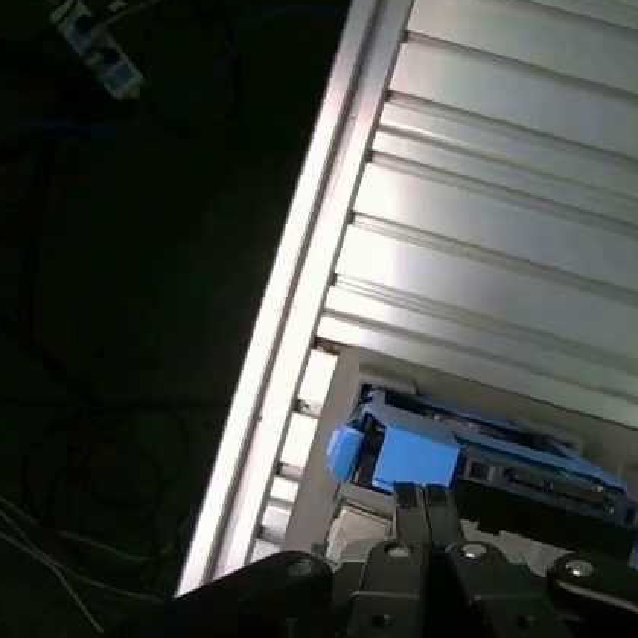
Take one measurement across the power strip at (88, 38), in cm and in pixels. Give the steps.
Physical size ~ 24.4 cm
Edge pixels: (62, 5), (135, 96)
Apparent size = sqrt((135 - 62)**2 + (96 - 5)**2) = 117 px
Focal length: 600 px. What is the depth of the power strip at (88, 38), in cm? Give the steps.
Distance from the camera = focal length * physical size / apparent size = 600 * 24.4 / 117 = 125.1 cm
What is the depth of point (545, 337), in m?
0.366
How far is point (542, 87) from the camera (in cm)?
37.5
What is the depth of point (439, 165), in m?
0.373
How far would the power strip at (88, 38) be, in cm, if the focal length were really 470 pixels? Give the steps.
Distance from the camera = focal length * physical size / apparent size = 470 * 24.4 / 117 = 98.0 cm
